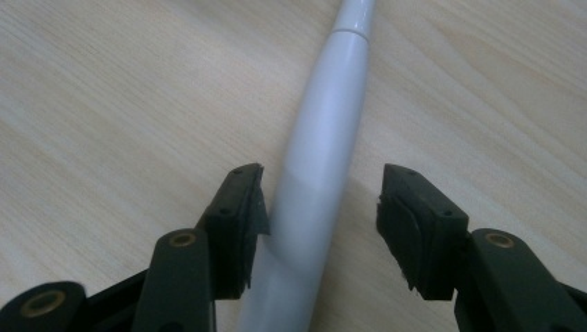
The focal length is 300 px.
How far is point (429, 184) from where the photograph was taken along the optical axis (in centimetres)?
8.3

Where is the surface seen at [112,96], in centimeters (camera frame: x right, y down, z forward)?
(-8.0, -3.1, 13.3)

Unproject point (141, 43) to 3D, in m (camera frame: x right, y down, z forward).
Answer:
(-0.068, -0.055, 0.136)

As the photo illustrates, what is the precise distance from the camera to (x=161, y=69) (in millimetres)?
134

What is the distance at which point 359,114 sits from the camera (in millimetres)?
123

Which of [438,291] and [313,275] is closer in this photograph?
[438,291]

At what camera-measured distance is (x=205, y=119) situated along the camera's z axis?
132mm

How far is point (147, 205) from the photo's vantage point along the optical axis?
0.128 meters

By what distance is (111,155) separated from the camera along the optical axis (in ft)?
0.427

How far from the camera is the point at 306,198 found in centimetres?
11.2

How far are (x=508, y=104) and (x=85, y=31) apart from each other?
0.194 m

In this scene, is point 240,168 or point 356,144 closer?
point 240,168

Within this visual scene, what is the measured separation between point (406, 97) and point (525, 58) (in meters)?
0.058

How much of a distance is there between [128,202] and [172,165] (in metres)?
0.024

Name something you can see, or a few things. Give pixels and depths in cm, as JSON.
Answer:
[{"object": "white toothbrush", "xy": [314, 172], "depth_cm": 11.3}]

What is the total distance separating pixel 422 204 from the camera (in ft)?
0.244

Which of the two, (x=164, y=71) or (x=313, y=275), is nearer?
(x=313, y=275)

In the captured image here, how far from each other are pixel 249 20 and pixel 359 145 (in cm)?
7.6
